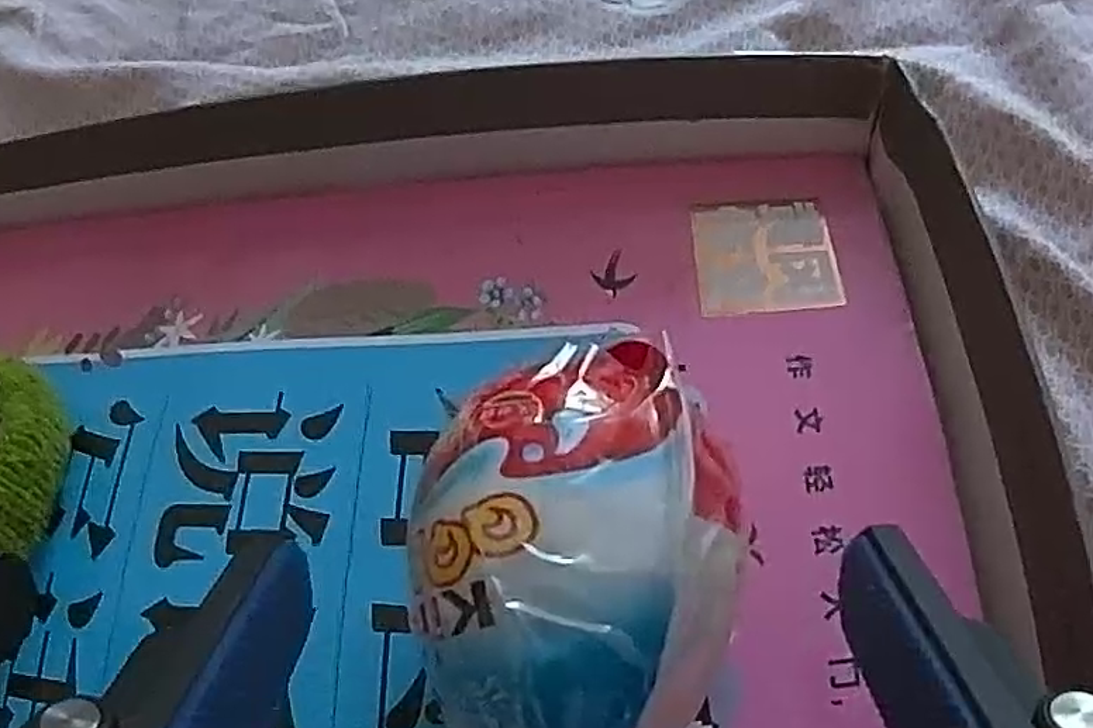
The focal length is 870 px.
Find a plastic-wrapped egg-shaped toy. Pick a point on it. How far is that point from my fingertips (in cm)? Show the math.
Where the fingertips would meet: at (588, 550), depth ≈ 12.9 cm
Plastic-wrapped egg-shaped toy: at (576, 518), depth ≈ 10.6 cm
Forward = object depth - fingertip depth = 10.6 - 12.9 = -2.3 cm
Right of the fingertips ≈ -0.2 cm
Down from the fingertips ≈ -1.1 cm
Distance = √(forward² + right² + down²) = √((-2.3)² + (-0.2)² + (-1.1)²) = 2.6 cm
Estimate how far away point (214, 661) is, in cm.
8.2
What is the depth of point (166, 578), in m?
0.157
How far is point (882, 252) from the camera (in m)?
0.190
